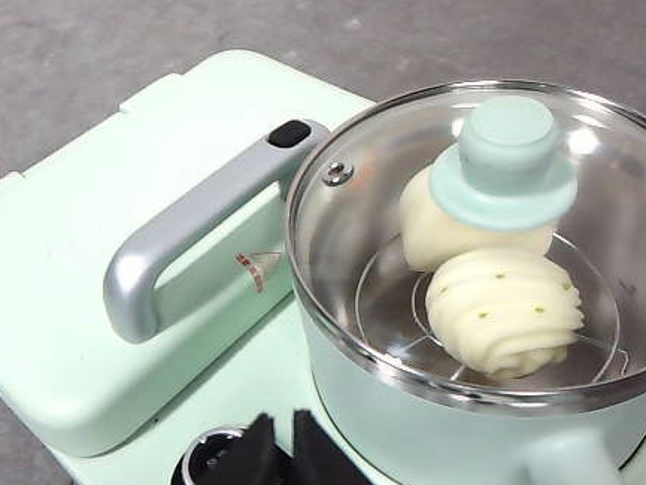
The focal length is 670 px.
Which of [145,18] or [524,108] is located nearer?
[524,108]

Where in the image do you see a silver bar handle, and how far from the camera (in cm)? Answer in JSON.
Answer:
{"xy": [187, 226], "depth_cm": 28.8}

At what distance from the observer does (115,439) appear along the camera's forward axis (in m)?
0.287

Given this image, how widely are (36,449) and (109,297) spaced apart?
0.133m

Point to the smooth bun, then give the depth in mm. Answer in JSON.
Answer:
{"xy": [437, 229], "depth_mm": 288}

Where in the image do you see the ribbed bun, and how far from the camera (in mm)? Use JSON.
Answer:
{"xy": [503, 311], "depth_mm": 252}

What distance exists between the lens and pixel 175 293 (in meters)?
0.297

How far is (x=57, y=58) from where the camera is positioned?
0.631 meters

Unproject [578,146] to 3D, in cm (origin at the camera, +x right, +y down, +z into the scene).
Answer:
(10.6, -4.0, 29.2)

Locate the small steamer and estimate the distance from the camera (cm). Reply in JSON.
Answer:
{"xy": [494, 432], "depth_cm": 21.7}

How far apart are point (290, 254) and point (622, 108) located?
146 millimetres

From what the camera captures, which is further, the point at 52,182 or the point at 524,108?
the point at 52,182

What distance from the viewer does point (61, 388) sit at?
280mm

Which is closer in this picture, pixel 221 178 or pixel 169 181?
pixel 221 178

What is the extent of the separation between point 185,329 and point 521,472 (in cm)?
15.0

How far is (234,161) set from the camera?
312mm

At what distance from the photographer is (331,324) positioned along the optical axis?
0.231 m

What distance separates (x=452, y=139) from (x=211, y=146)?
14.3 centimetres

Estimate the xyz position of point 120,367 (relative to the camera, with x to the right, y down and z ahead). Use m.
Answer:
(-0.087, 0.054, 0.283)

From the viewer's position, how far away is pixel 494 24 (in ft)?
1.984

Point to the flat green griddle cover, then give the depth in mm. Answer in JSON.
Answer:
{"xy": [46, 291], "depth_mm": 316}

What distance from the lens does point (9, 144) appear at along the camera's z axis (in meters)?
0.545
